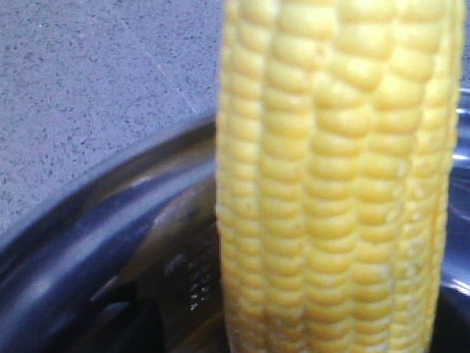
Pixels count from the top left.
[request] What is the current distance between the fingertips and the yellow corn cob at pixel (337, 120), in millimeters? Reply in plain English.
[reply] The gap from the gripper tips to the yellow corn cob at pixel (337, 120) is around 62 mm.
